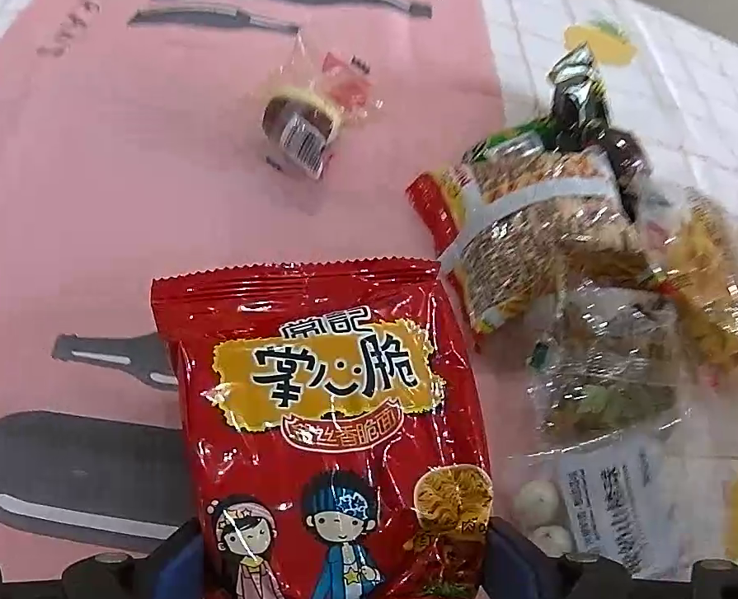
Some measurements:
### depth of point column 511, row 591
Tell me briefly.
Roughly 11.1 centimetres from the viewpoint.

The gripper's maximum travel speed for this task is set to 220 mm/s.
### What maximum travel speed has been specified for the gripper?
The specified maximum travel speed is 220 mm/s.

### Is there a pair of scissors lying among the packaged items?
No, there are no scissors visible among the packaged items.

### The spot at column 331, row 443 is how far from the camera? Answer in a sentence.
It's 13.0 centimetres away.

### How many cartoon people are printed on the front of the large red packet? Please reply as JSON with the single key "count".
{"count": 2}

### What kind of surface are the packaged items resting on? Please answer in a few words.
A pink and white patterned tablecloth.

